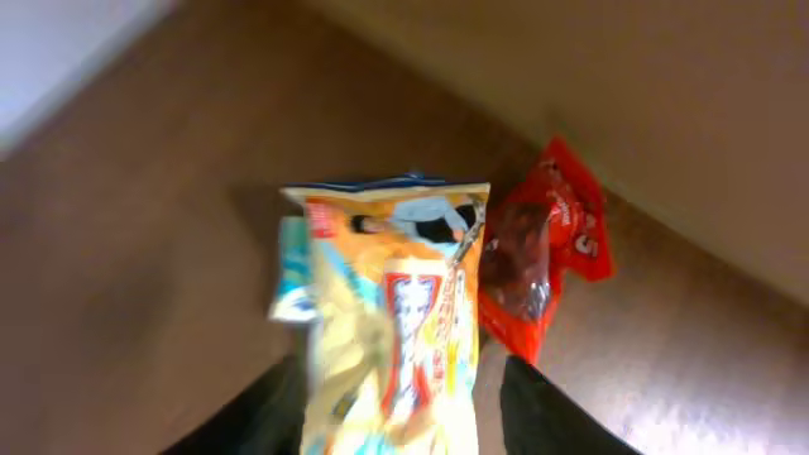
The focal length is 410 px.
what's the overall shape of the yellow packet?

Roughly rectangular

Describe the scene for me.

A blurry close-up shows a colorful yellow packet on a brown surface, with a shiny red wrapper to its right and a bit of something teal and white sticking out on its left. Two dark gripper tips show at the bottom edge, on either side of the yellow packet. There's a plain brownish area at the upper right and a pale patch in the upper left corner.

Say whether the arm needs to shift left or right to align with the red packet at (544, 253).

Right

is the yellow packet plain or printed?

Printed with multicolored graphics

